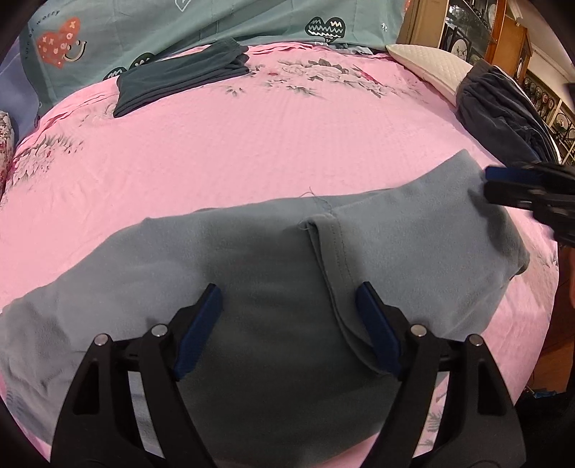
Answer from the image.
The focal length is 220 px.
Input: How far is the spot at <387, 316> away from the spot at <353, 275>? Answer in millimetres.
Output: 47 millimetres
Input: Could you work out the distance between the spot at <352, 365> and the spot at <407, 75>? Answer in millimetres.
Output: 799 millimetres
Input: Pick the farther one: the spot at <407, 75> or the spot at <353, 275>.
Output: The spot at <407, 75>
Input: How much distance separates the camera from the spot at <352, 365>? Answer in millimetres.
Output: 102 millimetres
